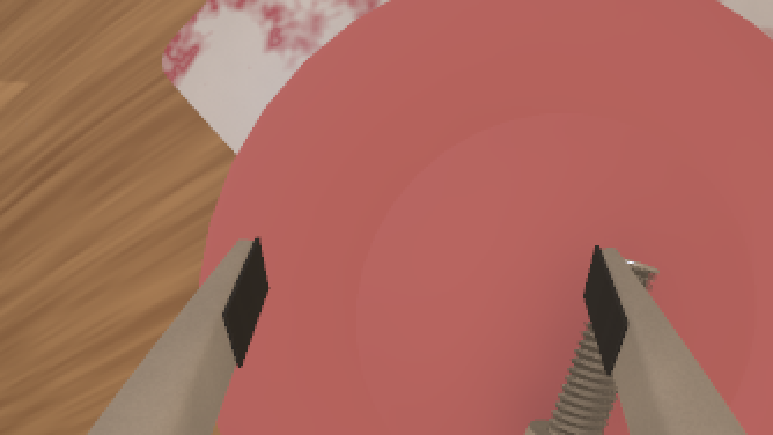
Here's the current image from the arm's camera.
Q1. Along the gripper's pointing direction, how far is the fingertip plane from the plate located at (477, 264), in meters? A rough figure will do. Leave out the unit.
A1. 0.05

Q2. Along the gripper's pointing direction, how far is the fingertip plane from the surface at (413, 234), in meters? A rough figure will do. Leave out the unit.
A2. 0.05

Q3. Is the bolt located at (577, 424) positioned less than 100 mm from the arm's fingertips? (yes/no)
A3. yes

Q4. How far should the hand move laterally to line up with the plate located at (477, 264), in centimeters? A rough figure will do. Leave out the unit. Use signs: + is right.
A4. 2

